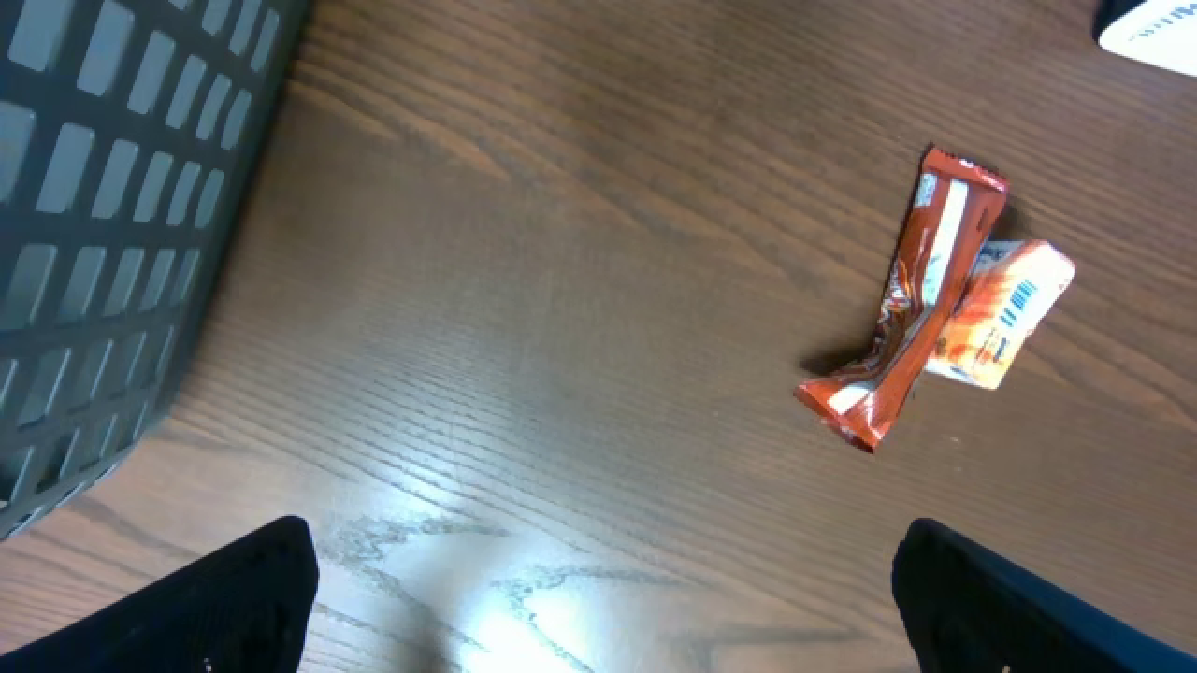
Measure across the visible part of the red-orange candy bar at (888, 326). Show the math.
True span ≈ 17.0 cm
Edges: (833, 428), (977, 166)
Span in pixels = √((977 - 833)² + (428 - 166)²) = 299 px
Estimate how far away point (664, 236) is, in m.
0.333
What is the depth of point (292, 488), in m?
0.329
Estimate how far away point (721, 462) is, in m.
0.346
